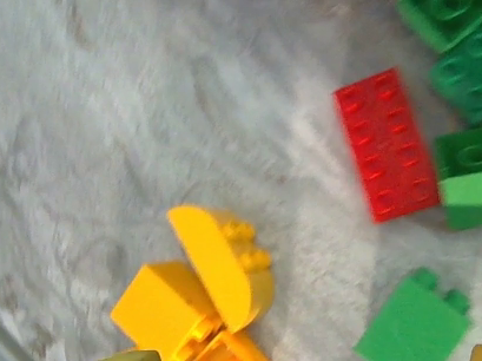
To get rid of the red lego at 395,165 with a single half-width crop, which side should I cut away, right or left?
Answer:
right
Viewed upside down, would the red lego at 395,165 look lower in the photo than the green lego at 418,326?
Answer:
yes
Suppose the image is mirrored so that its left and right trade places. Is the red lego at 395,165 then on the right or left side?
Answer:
left
